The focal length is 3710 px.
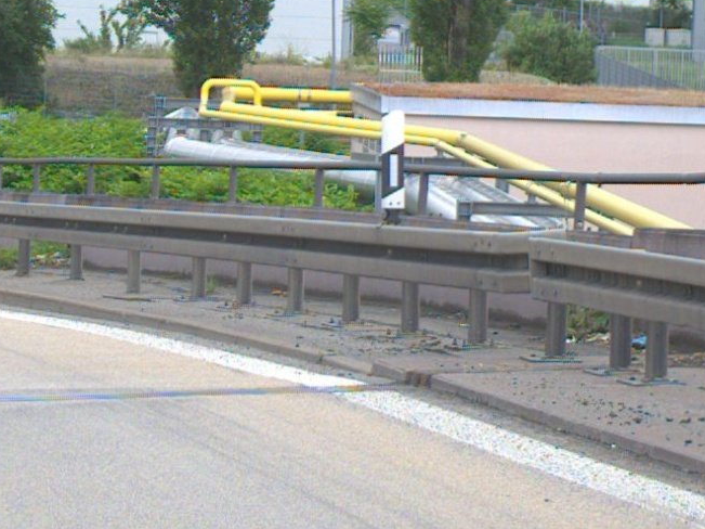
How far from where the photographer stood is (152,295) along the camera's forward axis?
90.7 feet

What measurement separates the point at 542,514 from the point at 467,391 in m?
5.16

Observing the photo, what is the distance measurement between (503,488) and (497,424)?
257 cm

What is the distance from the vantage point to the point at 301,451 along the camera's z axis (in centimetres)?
1553

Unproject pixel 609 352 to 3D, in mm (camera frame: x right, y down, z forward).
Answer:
(1380, 471, 20073)

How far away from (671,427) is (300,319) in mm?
8384

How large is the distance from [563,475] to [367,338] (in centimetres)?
769

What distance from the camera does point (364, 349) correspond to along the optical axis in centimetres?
2115

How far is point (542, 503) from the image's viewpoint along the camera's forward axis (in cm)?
1364

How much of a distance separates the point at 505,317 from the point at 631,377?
7.58ft

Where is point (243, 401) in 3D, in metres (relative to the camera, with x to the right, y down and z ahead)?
(-0.52, 0.65, 17.80)

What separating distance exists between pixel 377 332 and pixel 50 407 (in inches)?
206

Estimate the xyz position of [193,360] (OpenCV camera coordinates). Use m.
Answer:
(-0.90, 0.54, 21.02)

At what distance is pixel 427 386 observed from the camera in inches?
735

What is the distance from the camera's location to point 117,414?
679 inches

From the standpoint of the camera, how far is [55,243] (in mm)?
32796

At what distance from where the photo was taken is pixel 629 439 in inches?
618

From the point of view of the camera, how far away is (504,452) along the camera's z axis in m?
15.5
